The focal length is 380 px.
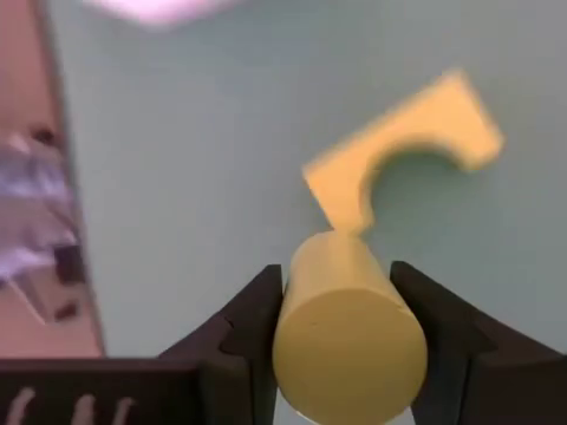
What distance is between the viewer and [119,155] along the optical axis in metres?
0.22

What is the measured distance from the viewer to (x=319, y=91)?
0.558ft

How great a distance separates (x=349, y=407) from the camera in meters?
0.07

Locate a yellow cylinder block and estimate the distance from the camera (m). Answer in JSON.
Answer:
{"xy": [350, 337], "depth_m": 0.070}

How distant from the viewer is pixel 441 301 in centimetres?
7.9

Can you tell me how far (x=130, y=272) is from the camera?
21.9cm

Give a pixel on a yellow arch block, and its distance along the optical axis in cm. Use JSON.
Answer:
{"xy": [403, 146], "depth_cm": 13.6}

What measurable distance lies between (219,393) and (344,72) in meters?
0.15

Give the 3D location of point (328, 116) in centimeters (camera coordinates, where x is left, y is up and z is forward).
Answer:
(-2.0, 4.3, 16.9)

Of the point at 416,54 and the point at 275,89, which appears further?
the point at 275,89

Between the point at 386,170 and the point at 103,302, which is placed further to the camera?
the point at 103,302

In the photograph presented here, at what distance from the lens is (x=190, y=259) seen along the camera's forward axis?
0.665 feet

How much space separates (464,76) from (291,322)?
12.7 cm

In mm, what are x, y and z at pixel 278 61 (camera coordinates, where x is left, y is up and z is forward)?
(2, 69, 176)

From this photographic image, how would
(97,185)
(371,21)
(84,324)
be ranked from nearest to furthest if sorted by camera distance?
1. (371,21)
2. (97,185)
3. (84,324)

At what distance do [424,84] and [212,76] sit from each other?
0.10 m

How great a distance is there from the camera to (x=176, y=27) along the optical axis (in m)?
0.20

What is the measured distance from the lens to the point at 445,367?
0.07 meters
